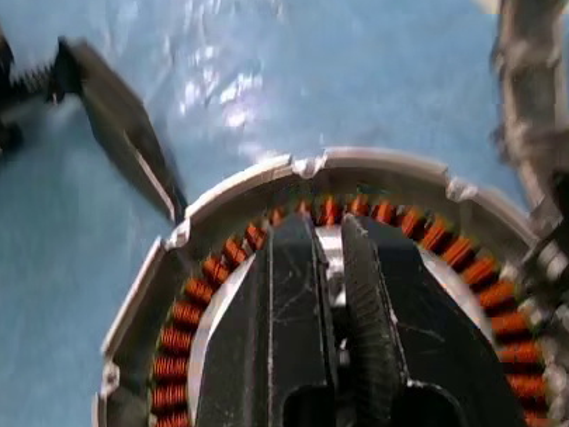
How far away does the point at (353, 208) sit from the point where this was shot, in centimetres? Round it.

13 cm

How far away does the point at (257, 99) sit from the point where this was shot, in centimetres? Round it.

20 cm

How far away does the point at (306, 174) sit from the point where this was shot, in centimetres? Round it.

13 cm

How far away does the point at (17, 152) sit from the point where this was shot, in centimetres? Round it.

21 cm

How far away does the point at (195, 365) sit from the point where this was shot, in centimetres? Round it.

12 cm

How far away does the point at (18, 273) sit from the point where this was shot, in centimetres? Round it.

17 cm

